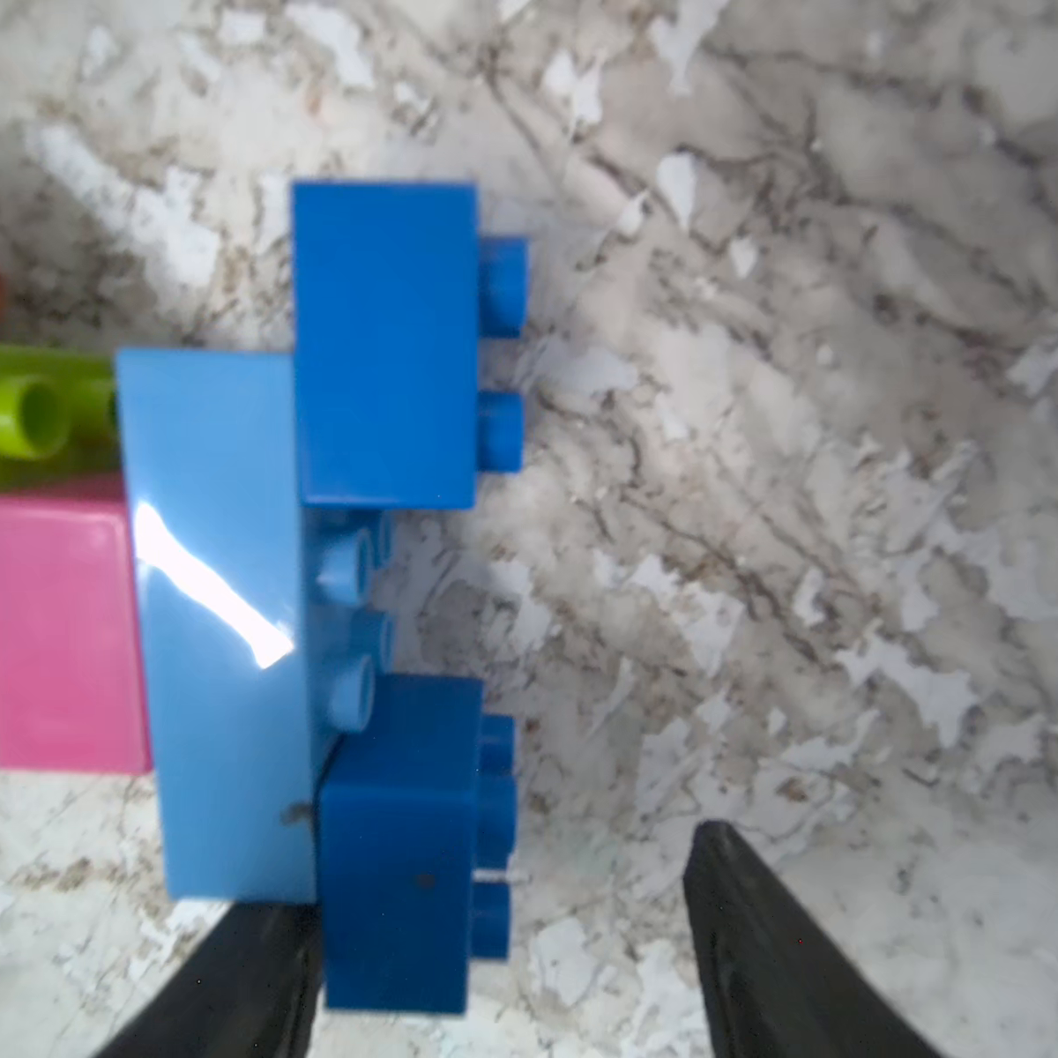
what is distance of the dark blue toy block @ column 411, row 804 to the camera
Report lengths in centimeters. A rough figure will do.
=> It's roughly 7 centimeters from the lens.
